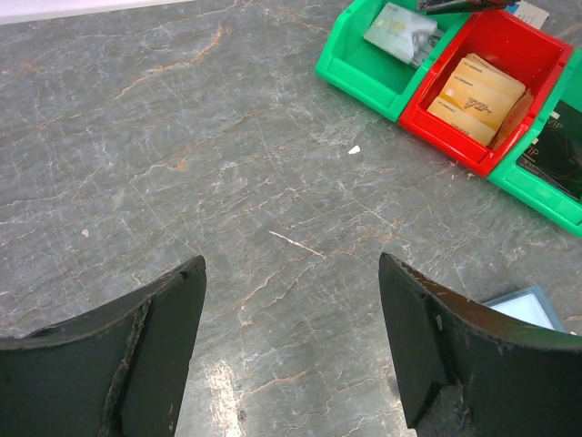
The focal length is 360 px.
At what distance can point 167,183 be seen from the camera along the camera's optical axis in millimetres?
413

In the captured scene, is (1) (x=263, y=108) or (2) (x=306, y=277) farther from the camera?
(1) (x=263, y=108)

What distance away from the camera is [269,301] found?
372 millimetres

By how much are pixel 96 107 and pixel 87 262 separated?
7.88 inches

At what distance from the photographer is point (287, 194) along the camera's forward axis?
0.415 m

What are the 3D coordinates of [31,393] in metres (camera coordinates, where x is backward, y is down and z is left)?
(-0.055, 0.027, 0.041)

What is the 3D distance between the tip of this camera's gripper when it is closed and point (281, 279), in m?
0.236

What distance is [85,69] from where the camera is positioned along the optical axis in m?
0.464

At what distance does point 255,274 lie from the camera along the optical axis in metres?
0.381

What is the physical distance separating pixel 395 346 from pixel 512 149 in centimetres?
34.5

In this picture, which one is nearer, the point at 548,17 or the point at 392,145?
the point at 392,145

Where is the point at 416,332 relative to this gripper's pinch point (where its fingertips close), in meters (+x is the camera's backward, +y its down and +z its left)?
(0.046, 0.013, -0.037)

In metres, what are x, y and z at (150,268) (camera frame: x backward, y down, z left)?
(-0.379, 0.052, 0.156)

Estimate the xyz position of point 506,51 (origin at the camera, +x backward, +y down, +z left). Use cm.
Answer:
(-45.2, -21.5, -27.0)

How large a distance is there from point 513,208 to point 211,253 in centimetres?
35.7

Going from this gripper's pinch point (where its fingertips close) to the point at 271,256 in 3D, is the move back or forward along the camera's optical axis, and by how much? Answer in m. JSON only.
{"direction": "forward", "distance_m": 0.240}

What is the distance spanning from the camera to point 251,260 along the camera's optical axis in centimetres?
38.6

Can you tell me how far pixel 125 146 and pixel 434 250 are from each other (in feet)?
1.258

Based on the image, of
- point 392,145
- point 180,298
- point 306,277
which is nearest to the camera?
point 180,298

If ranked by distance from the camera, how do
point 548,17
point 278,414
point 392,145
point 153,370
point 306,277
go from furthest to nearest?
point 548,17, point 392,145, point 306,277, point 278,414, point 153,370

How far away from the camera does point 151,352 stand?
9.3 cm

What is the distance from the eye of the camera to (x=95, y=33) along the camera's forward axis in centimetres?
48.6

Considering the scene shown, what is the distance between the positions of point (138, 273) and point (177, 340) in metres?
0.294

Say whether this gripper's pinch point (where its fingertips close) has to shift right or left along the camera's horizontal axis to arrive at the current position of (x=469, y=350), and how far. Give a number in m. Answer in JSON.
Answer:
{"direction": "right", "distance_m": 0.038}

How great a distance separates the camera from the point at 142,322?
0.087 meters

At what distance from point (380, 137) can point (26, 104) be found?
446 mm

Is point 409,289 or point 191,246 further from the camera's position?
point 191,246
